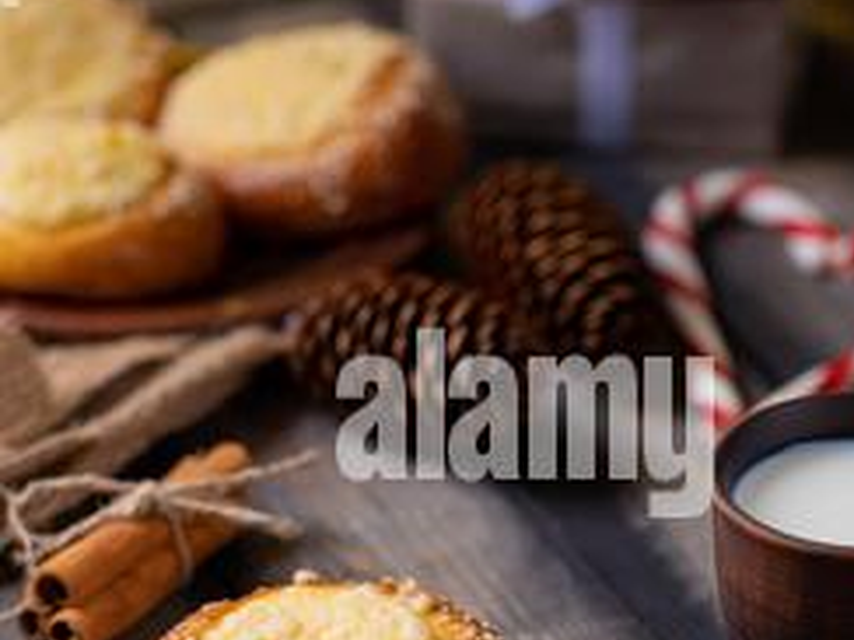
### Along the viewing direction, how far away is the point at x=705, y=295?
129.9 cm.

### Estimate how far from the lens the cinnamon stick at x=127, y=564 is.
115.7 cm.

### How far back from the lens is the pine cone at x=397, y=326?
123.8 cm.

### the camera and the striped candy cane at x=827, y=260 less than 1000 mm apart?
No.

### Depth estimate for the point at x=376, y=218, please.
131.9 cm.

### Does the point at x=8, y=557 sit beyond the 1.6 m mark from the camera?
No.

